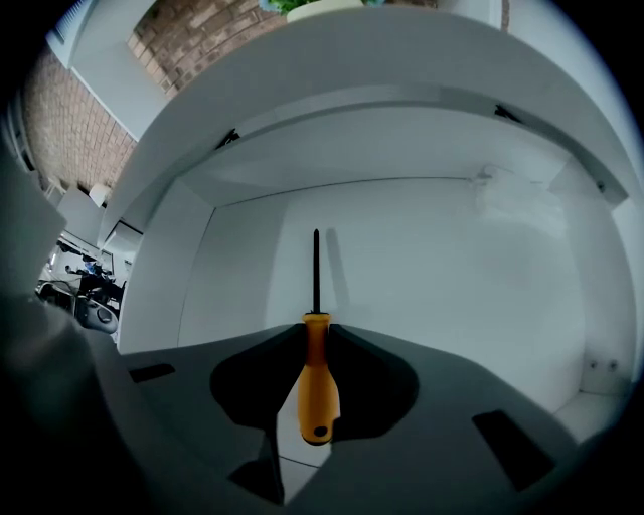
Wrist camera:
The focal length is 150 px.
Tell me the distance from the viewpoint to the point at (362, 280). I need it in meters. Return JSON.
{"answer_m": 0.120}
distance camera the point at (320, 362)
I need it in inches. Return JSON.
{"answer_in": 3.8}
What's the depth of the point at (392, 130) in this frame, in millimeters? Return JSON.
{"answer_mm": 110}
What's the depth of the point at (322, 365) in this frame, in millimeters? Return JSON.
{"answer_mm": 97}
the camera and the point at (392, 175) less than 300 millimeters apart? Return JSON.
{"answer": true}
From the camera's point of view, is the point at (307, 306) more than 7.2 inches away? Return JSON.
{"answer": false}
